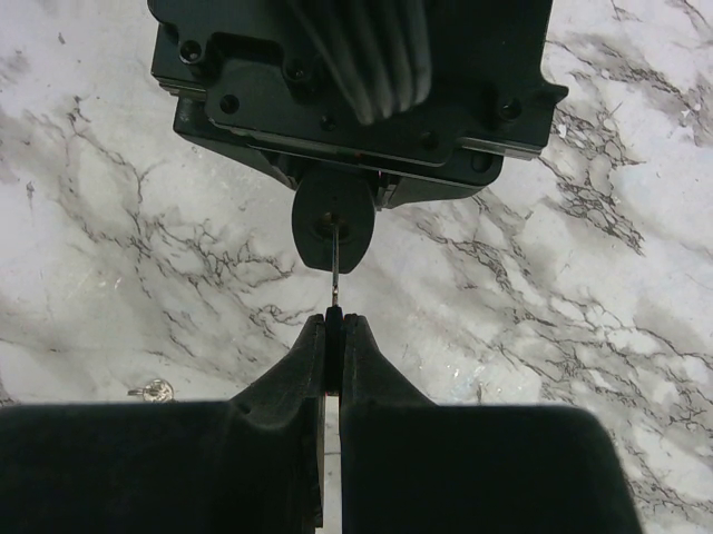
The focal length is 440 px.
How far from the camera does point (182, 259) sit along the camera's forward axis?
0.780 feet

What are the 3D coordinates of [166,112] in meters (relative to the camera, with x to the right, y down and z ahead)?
(-0.106, -0.086, 0.238)

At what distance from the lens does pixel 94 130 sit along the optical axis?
0.765ft

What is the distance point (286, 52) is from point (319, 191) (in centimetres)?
6.0

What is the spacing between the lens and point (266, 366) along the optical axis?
0.24m

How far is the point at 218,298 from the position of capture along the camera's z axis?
24.0cm

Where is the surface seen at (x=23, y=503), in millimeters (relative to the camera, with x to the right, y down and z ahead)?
(-23, 16, 30)

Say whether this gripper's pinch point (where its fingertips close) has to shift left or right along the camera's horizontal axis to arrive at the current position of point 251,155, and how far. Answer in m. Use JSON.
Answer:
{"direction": "left", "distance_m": 0.023}

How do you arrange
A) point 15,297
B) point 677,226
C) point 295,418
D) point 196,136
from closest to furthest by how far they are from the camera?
point 295,418, point 196,136, point 15,297, point 677,226

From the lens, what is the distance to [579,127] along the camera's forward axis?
0.27 meters

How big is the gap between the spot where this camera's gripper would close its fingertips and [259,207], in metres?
0.12

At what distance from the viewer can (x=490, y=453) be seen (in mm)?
31

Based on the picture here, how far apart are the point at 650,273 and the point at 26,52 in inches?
15.00

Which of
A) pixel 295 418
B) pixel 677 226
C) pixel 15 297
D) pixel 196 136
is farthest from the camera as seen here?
pixel 677 226

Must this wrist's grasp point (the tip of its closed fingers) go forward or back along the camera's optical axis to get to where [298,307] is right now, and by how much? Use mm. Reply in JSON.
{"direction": "forward", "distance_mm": 96}

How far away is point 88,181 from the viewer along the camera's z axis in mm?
233

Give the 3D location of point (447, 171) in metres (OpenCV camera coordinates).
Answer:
(0.020, -0.022, 0.098)

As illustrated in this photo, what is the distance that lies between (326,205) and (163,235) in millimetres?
137

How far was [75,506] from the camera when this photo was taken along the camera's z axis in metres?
0.03

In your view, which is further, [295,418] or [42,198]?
[42,198]

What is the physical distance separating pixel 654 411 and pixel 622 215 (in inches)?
4.91

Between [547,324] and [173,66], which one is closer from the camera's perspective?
[173,66]

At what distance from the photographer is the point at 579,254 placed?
266mm

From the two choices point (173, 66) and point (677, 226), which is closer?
point (173, 66)

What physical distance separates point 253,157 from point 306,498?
0.278 feet

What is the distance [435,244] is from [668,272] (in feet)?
0.51

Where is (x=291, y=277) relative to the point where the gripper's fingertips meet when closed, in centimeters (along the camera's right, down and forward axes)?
(-3.3, -1.5, 9.6)
